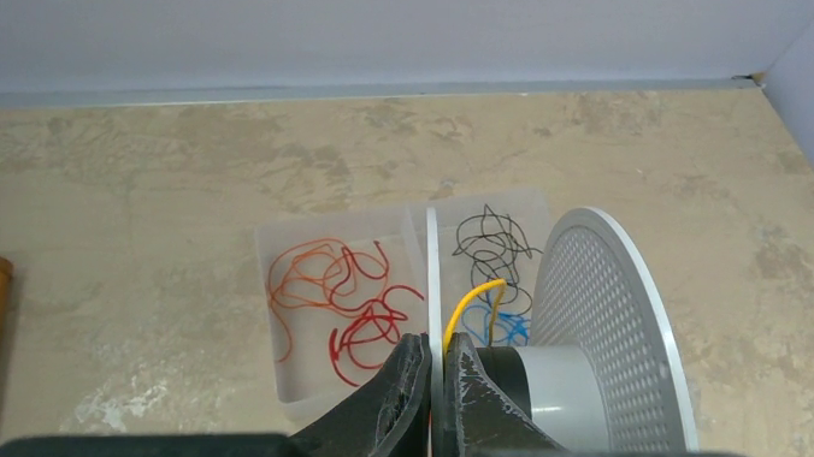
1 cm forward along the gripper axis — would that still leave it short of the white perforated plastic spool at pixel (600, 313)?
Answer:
Yes.
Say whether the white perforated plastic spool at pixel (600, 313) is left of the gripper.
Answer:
No.
